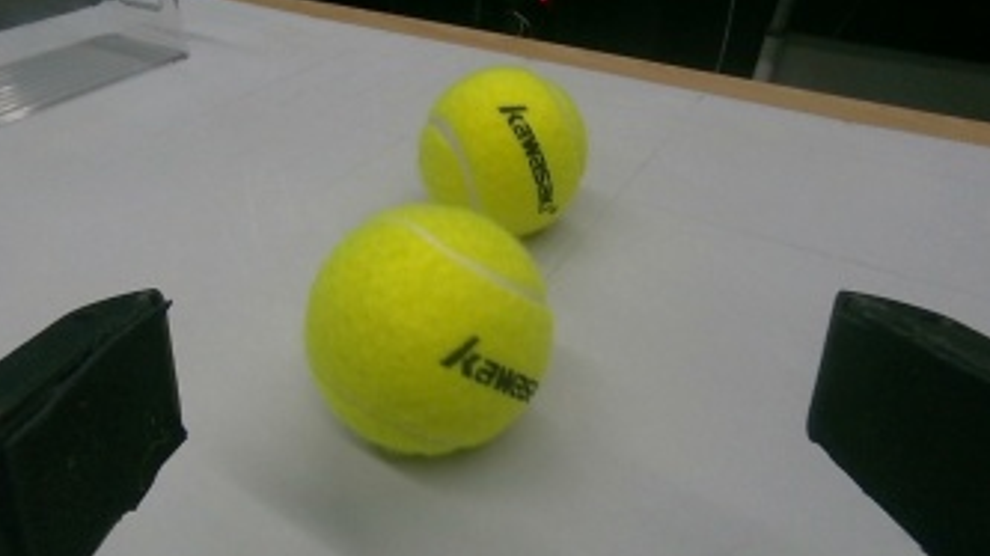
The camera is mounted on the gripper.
1. How about the tennis ball seen at x=429, y=325, does it exceed 14 centimetres across?
No
